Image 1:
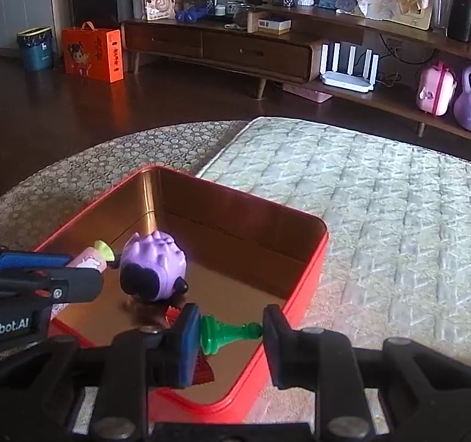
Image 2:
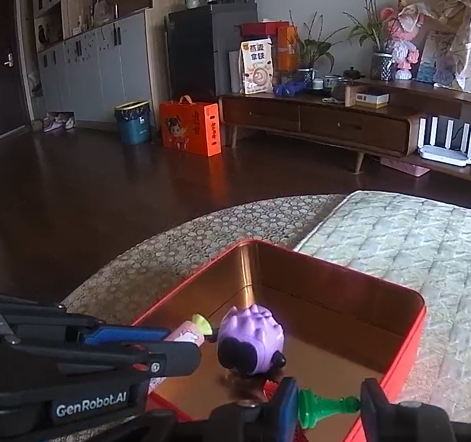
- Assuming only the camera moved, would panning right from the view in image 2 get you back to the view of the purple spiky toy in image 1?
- Yes.
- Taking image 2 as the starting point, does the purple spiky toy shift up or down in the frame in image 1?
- Up.
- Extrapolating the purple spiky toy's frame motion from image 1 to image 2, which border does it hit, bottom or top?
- Bottom.
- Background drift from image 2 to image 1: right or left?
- Left.
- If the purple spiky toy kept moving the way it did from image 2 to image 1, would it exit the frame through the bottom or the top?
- The top.
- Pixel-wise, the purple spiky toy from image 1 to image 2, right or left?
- Right.
